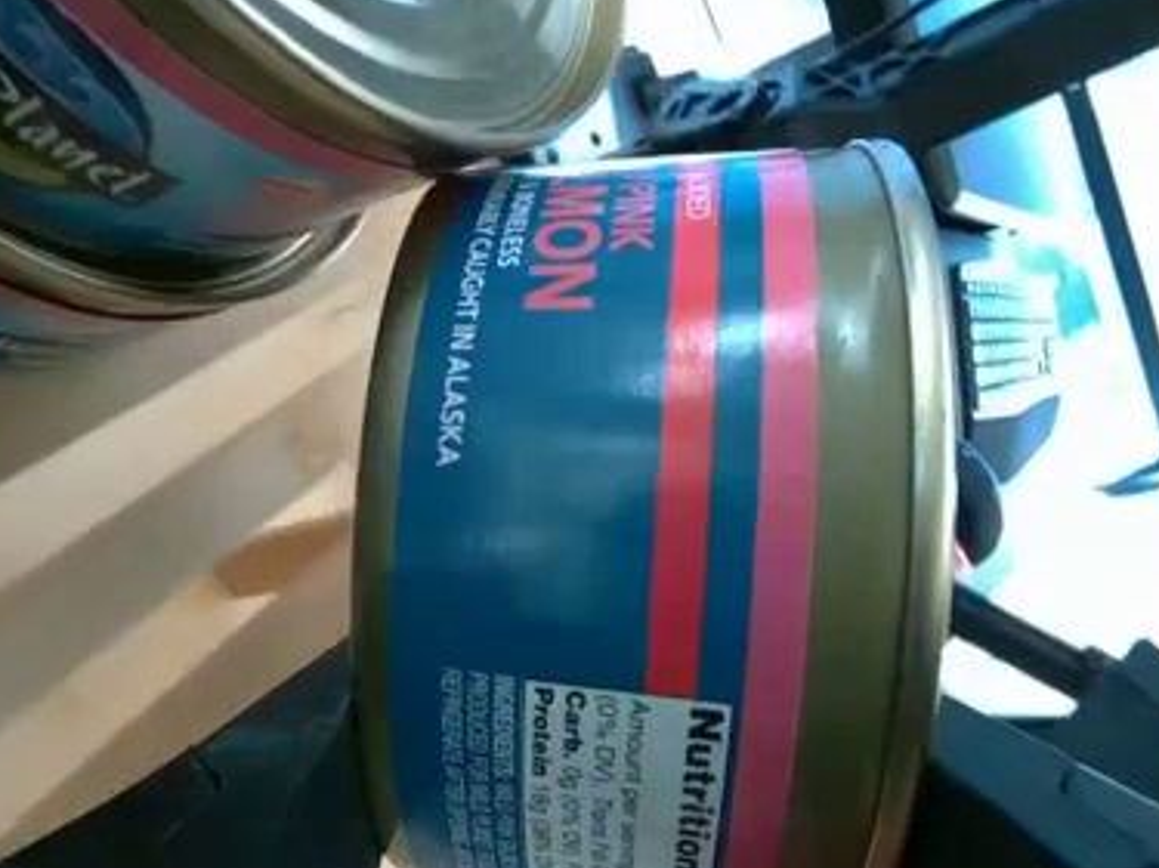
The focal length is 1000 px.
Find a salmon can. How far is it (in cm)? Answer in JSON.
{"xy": [656, 480], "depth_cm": 6.9}
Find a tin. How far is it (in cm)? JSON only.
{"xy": [174, 88], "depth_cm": 7.8}
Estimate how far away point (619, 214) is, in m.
0.078
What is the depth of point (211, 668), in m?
0.338
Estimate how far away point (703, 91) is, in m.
0.517
